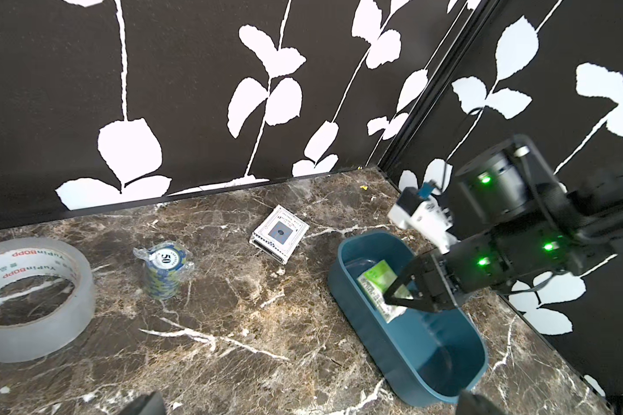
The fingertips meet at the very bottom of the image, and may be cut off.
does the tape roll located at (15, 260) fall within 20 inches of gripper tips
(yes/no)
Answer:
yes
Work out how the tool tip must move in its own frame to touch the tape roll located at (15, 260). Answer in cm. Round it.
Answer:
left: 29 centimetres / down: 5 centimetres / forward: 18 centimetres
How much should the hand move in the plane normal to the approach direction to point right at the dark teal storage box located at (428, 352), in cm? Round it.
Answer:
right: 18 centimetres / down: 27 centimetres
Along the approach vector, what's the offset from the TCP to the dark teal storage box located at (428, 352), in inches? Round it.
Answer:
11 inches
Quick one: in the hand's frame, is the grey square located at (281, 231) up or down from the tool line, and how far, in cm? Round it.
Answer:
down: 11 centimetres
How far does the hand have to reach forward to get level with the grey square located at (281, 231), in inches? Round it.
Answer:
14 inches
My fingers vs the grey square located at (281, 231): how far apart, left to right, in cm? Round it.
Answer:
left: 6 centimetres
